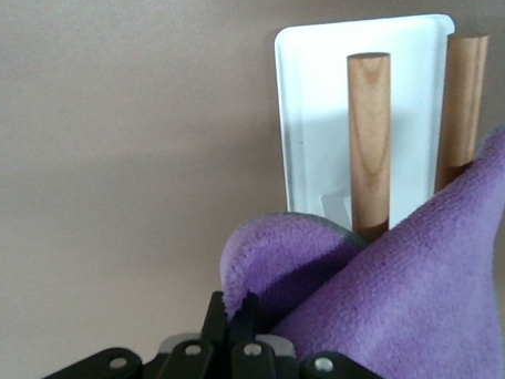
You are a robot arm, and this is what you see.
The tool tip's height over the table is one hundred fifty-two millimetres.
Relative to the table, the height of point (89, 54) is zero millimetres.
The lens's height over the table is two hundred seventy-seven millimetres.
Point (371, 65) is one hundred twenty-nine millimetres above the table.
